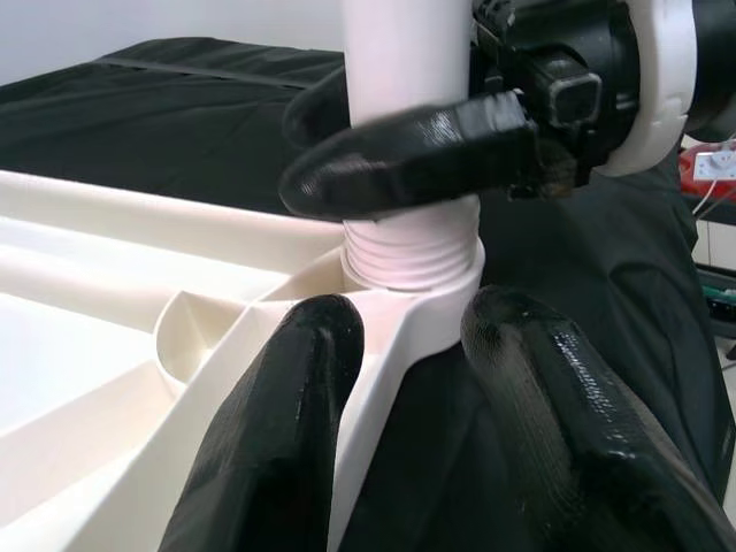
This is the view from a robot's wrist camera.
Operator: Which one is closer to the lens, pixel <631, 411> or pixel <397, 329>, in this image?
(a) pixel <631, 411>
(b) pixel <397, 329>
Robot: (a) pixel <631, 411>
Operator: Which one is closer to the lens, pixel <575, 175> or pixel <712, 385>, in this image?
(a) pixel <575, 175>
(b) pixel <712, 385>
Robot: (a) pixel <575, 175>
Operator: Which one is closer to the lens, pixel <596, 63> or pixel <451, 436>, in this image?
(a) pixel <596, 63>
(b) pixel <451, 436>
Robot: (a) pixel <596, 63>
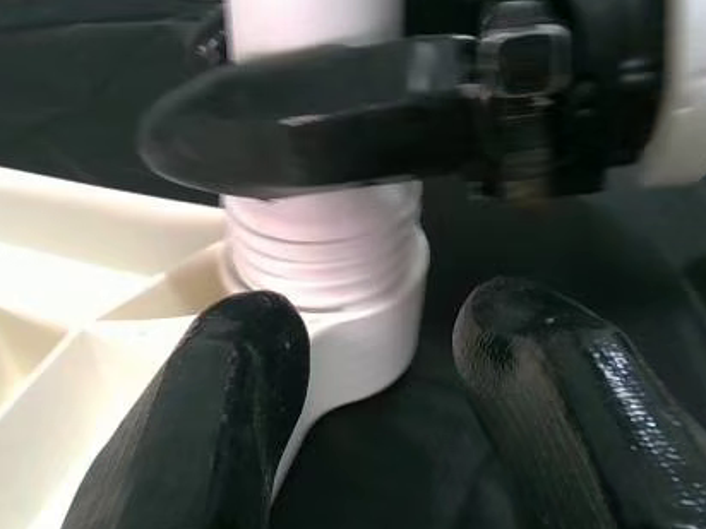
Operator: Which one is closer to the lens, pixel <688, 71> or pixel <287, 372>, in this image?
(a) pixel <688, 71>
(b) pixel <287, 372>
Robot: (b) pixel <287, 372>
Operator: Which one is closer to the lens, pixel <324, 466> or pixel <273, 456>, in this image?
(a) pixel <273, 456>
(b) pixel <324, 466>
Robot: (a) pixel <273, 456>
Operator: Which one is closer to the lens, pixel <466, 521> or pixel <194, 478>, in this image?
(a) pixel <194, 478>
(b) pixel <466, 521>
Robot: (a) pixel <194, 478>
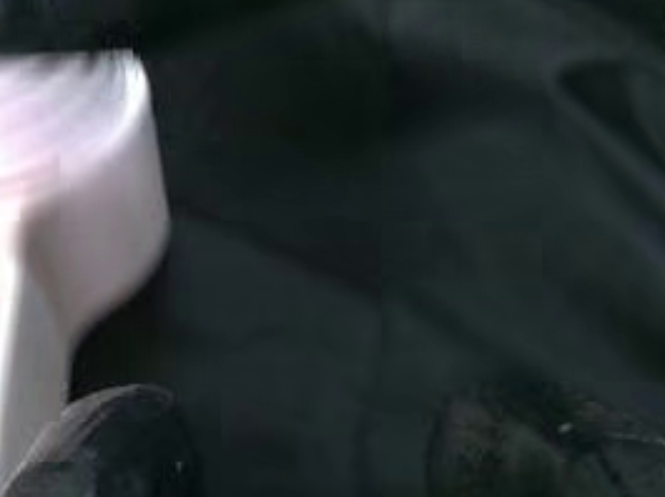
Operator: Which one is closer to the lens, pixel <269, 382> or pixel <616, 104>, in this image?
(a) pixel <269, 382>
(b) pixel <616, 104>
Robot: (a) pixel <269, 382>
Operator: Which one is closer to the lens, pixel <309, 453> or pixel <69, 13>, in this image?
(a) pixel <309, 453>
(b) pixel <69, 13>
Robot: (b) pixel <69, 13>
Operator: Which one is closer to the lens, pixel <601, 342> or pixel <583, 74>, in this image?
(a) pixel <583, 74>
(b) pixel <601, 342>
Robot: (b) pixel <601, 342>
